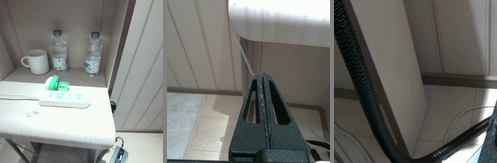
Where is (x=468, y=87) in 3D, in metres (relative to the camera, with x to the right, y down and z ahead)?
(0.140, 0.016, 0.941)

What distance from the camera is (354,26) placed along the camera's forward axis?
0.506m

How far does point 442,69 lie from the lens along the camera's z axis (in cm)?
90.7

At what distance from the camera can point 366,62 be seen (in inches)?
22.18

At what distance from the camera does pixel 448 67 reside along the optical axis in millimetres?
890

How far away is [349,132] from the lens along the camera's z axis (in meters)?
0.926

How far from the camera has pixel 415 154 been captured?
0.866 m

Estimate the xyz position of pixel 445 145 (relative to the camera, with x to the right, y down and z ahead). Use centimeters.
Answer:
(7.1, 14.6, 83.7)

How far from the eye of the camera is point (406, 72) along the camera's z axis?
2.425 ft

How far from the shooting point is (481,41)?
0.776m

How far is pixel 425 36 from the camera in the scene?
815mm

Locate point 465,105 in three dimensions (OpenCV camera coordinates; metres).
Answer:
(0.127, 0.062, 0.912)
